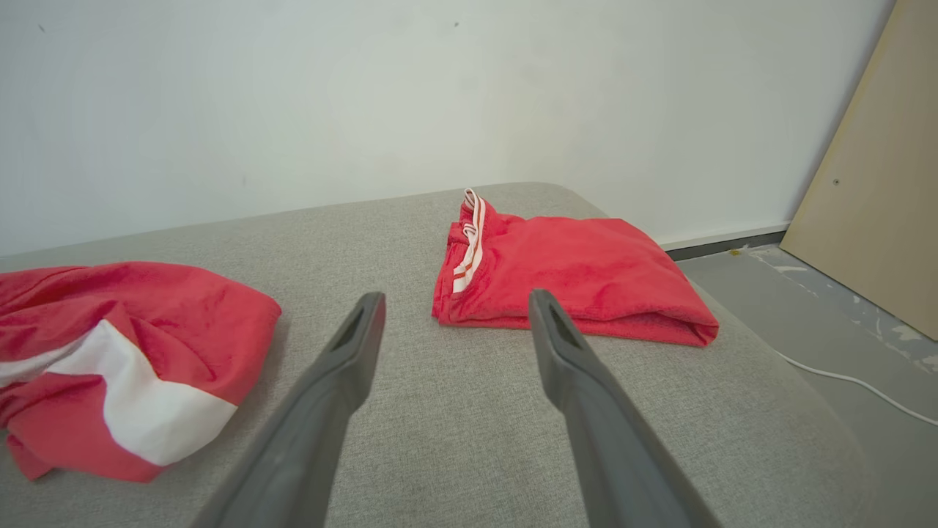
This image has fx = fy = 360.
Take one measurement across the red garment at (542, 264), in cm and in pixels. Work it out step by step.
Physical size ≈ 20.6 cm
Edge pixels: (446, 256), (684, 276)
Size in pixels = √((684 - 446)² + (276 - 256)²) = 239 px
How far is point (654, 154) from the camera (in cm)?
75.4
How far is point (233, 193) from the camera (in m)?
0.603
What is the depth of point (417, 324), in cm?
27.5
